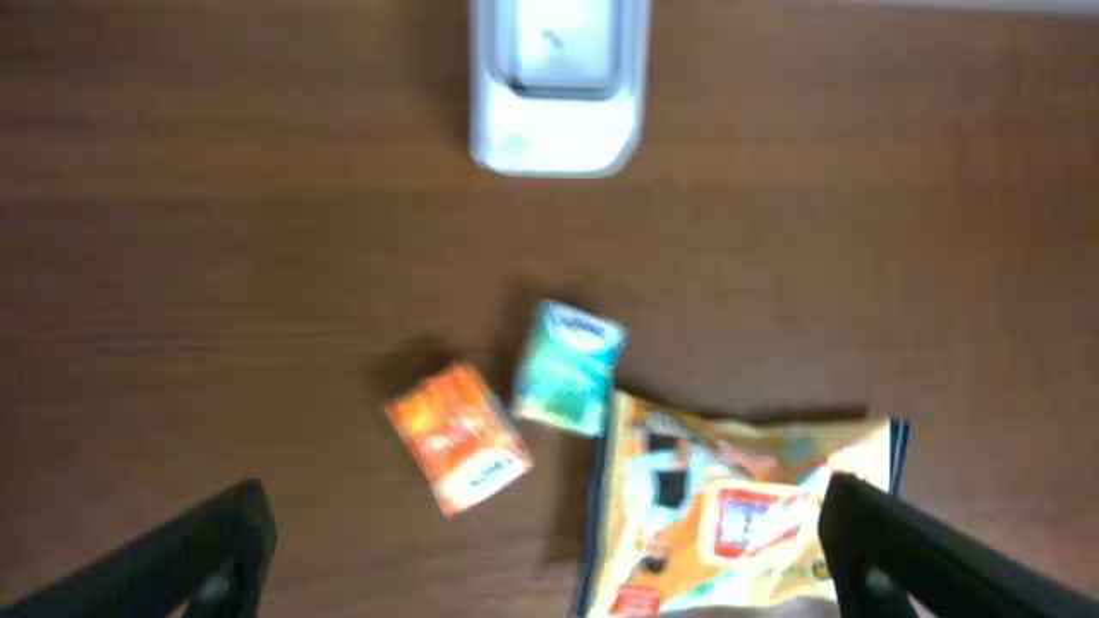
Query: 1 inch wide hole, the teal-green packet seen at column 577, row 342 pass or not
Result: no
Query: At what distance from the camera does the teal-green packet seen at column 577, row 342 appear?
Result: 13.1 inches
